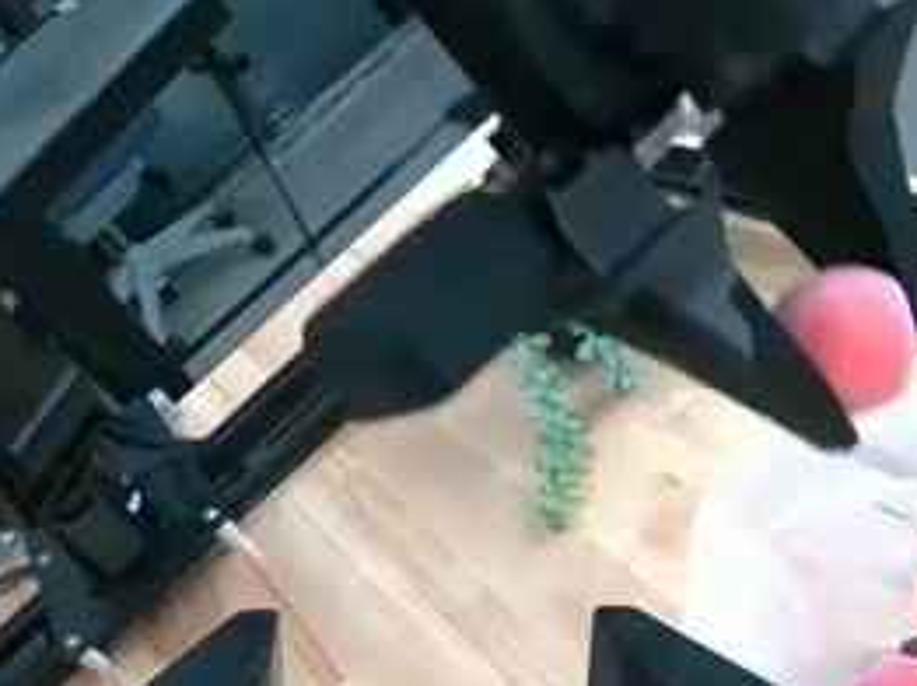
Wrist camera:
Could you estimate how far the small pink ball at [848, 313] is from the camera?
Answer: 25.0 cm
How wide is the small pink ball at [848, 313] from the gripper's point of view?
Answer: 2.5 cm
